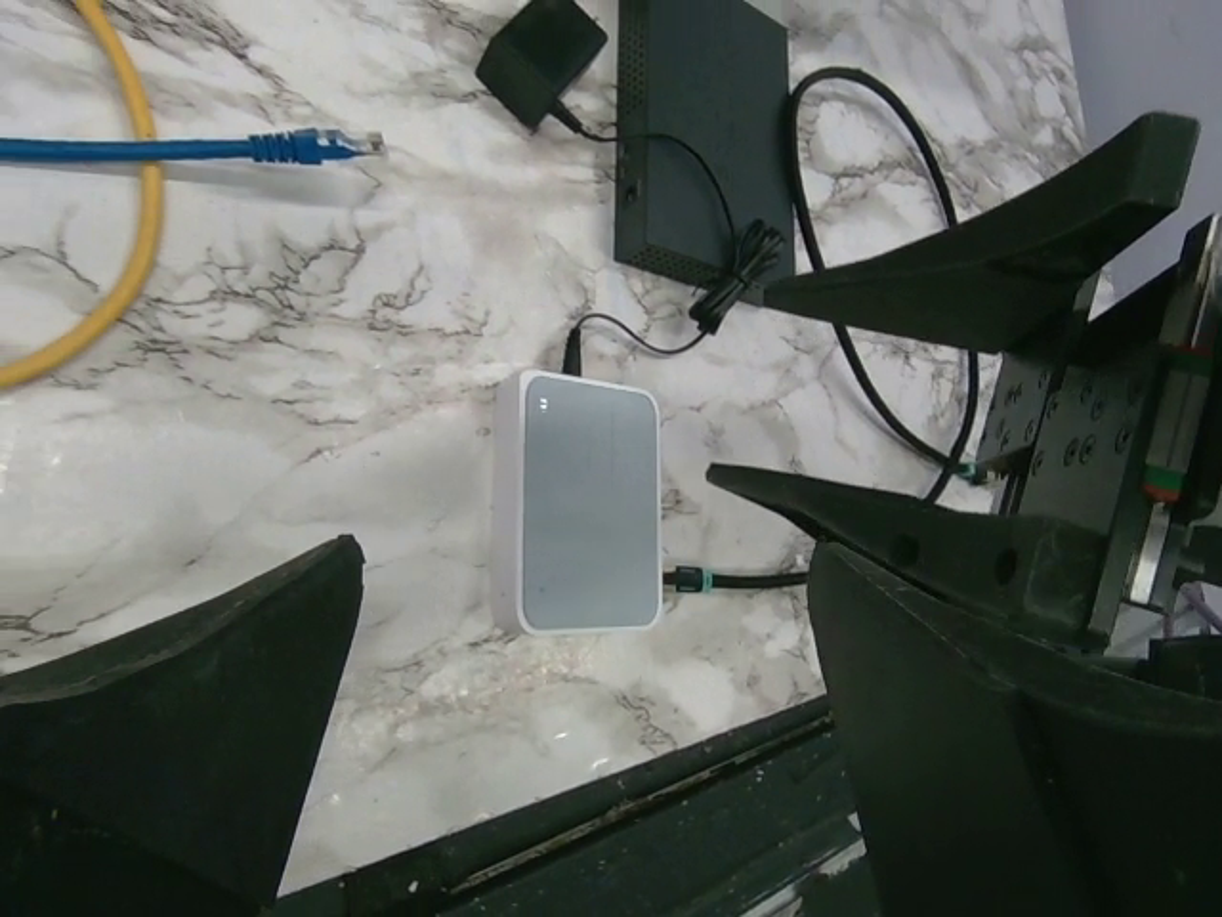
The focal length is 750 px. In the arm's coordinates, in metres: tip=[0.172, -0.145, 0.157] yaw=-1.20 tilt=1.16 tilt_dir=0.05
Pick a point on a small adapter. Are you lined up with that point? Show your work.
Small adapter: at (579, 472)
Going straight down, the gripper lands at: (364, 582)
Gap right in the image: about 0.077 m
Gap up in the image: about 0.044 m
Image right, in the arm's axes = (cos(yaw), sin(yaw)) = (cos(-1.20), sin(-1.20)) = (0.362, -0.932)
Image up, in the arm's axes = (-sin(yaw), cos(yaw)) = (0.932, 0.362)
Move = gap right * image right + gap up * image up = 0.077 * (0.362, -0.932) + 0.044 * (0.932, 0.362) = (0.069, -0.056) m
Goal = tip + move = (0.172, -0.145) + (0.069, -0.056) = (0.241, -0.201) m
Length of the move = sqrt(0.069^2 + (-0.056)^2) = 0.089 m
Lined up (within 0.02 m)? 0.089 >= 0.02, so no
